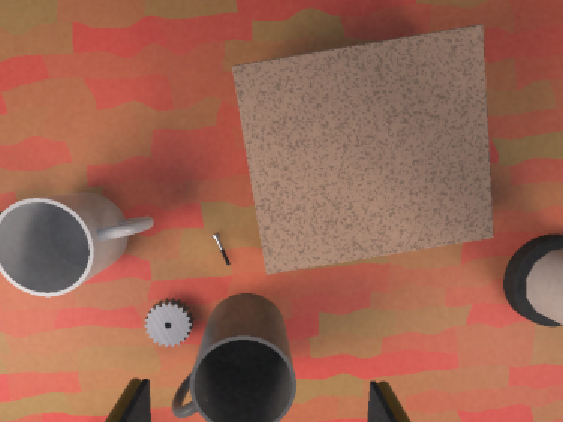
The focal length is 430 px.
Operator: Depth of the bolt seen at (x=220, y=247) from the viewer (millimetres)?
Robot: 412 millimetres.
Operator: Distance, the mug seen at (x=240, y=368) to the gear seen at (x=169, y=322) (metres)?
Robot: 0.086 metres.
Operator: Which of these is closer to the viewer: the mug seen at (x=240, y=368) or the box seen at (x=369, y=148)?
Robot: The box.
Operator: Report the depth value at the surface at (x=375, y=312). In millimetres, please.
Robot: 433 millimetres.
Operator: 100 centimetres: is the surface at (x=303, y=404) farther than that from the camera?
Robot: No.
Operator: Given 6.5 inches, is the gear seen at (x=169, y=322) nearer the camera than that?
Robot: No.
